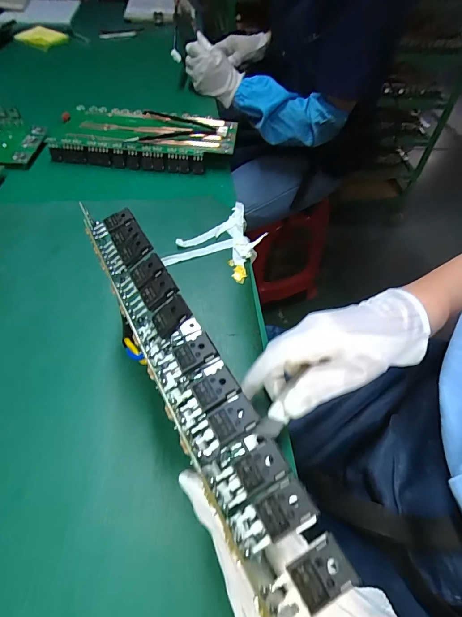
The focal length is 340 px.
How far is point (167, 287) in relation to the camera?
0.19 metres

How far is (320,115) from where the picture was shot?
69.9 centimetres

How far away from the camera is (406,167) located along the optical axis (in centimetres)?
149.7

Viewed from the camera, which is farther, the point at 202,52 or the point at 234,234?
the point at 202,52

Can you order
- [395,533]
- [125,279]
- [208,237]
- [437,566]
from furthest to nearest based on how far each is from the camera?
1. [208,237]
2. [395,533]
3. [437,566]
4. [125,279]

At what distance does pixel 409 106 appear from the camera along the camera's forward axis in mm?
1291

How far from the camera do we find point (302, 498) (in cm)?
13.2

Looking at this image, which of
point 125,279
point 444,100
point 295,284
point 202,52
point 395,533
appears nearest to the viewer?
point 125,279

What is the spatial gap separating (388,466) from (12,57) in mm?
1239

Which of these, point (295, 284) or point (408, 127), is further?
point (408, 127)

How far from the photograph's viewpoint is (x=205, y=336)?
0.18m

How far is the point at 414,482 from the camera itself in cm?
32.0

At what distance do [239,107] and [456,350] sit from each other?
2.180 feet

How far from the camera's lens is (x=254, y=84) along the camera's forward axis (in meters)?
0.72

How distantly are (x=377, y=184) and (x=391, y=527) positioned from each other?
1416 millimetres

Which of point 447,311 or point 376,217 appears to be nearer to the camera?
point 447,311

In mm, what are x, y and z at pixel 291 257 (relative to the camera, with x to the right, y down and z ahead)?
(258, -220, 1476)

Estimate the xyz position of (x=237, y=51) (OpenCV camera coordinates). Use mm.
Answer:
(16, -593, 796)

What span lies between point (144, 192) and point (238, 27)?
1.02 m

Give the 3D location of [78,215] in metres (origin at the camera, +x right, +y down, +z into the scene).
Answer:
(-0.200, -0.122, 0.453)

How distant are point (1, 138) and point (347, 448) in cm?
68.8

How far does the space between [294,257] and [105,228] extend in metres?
1.31

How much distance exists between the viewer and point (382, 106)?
1.19 metres
